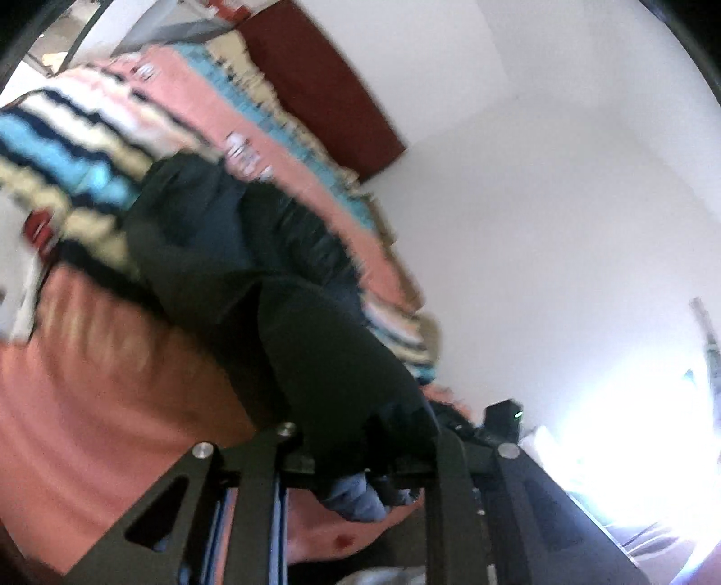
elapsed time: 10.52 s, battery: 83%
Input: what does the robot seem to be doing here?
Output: It looks like it's picking up or moving a dark piece of cloth over a bed.
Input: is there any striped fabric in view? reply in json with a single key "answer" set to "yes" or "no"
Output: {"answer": "yes"}
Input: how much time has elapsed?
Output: 10.52 s
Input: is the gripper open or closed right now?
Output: The gripper looks open, with a gap between its jaws.
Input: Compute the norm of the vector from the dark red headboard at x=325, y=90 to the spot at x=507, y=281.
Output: 1.54 meters
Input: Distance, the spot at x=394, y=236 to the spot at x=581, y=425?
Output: 1.40 meters
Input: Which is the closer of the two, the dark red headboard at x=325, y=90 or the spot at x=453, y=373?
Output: The spot at x=453, y=373
